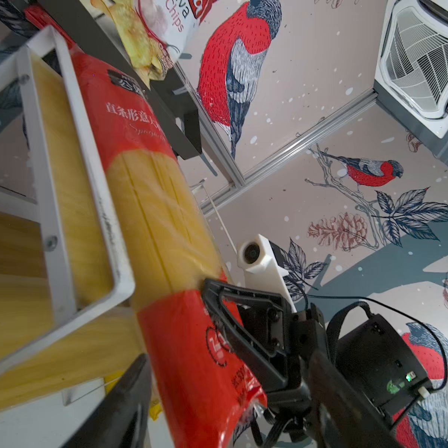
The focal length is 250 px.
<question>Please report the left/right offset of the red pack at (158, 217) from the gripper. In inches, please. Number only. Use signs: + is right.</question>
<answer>-1.8</answer>
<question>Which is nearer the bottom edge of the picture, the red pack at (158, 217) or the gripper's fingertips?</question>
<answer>the gripper's fingertips</answer>
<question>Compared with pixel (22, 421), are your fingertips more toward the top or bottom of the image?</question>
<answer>top</answer>
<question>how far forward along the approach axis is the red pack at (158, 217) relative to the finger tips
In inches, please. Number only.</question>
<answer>3.6</answer>
